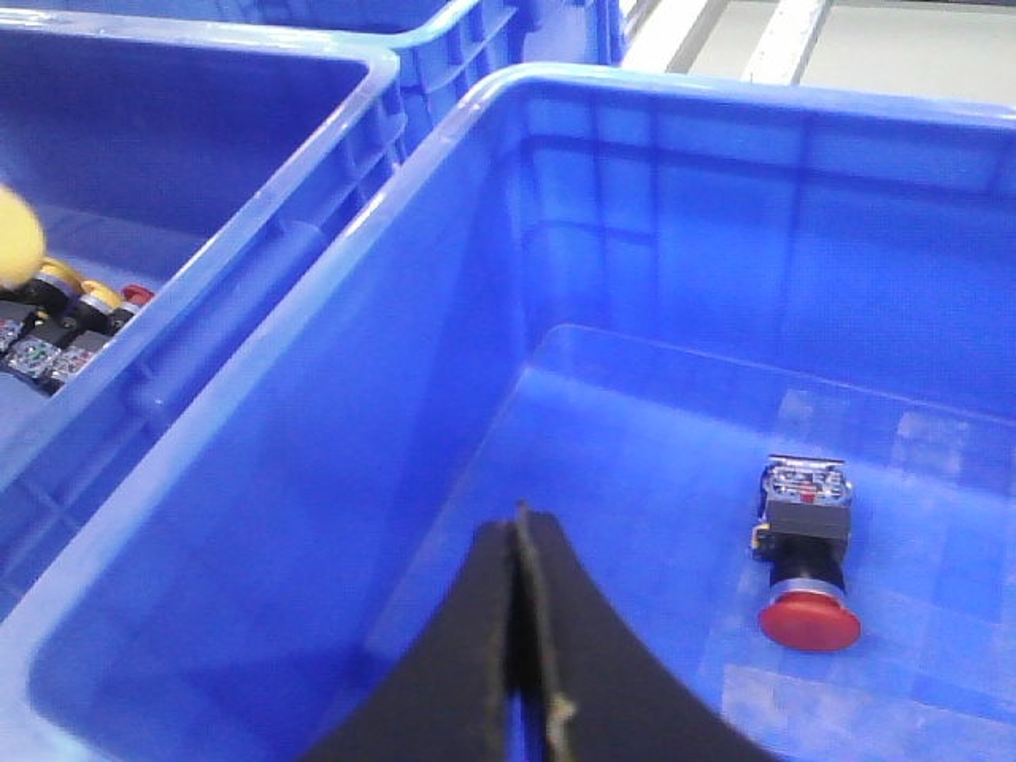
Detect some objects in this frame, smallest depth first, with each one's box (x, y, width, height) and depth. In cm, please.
yellow round object: [0, 186, 46, 105], 23.1 cm
small bottle with red cap: [751, 456, 109, 195], 31.7 cm
blue plastic bin: [0, 65, 1016, 697], 41.6 cm
small bottle with gold cap: [40, 284, 114, 110], 47.5 cm
small bottle with gold cap: [5, 279, 117, 104], 48.0 cm
blue plastic bin: [0, 16, 405, 603], 49.3 cm
yellow round object: [81, 279, 41, 32], 50.2 cm
small bottle with gold cap: [0, 257, 83, 99], 52.0 cm
yellow round object: [38, 256, 45, 38], 52.8 cm

